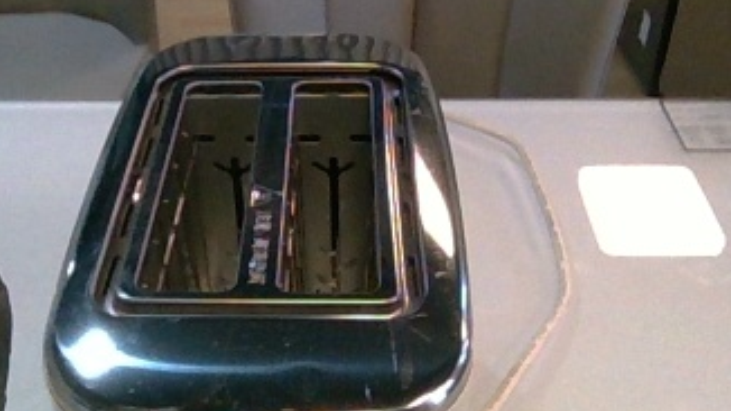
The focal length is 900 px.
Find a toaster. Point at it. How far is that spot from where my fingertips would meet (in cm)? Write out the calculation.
Where the fingertips would meet: pixel (373, 310), depth ~ 10.0 cm
Toaster: pixel (261, 335), depth ~ 29.6 cm
Forward = object depth - fingertip depth = 29.6 - 10.0 = 19.6 cm
Right of the fingertips ~ -2.2 cm
Down from the fingertips ~ 5.2 cm
Distance = sqrt(forward**2 + right**2 + down**2) = sqrt(19.6**2 + (-2.2)**2 + 5.2**2) = 20.4 cm
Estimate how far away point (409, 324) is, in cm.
29.9
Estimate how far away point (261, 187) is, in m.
0.365
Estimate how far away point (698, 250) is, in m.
0.608
